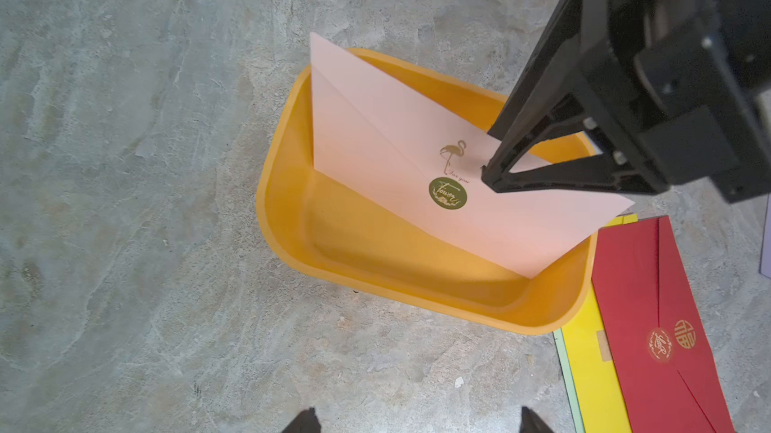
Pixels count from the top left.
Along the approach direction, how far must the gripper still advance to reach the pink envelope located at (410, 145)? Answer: Still 15.8 cm.
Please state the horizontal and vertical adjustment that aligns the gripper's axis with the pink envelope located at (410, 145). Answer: The gripper should go 0.7 cm to the left and 5.2 cm up.
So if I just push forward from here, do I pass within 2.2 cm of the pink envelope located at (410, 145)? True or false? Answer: False.
